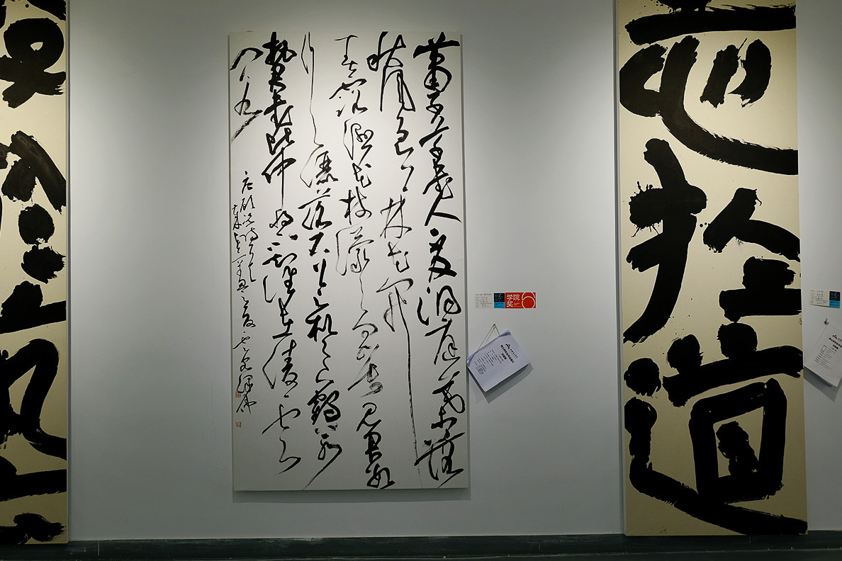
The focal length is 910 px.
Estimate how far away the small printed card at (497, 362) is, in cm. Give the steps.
Edges: (472, 376), (519, 344)
Actual size ≈ 31.6 cm
Size in pixels = √((519 − 472)² + (376 − 344)²) = 57 px
Depth = focal length × actual size ÷ size in pixels = 910 × 31.6 ÷ 57 = 504.5 cm
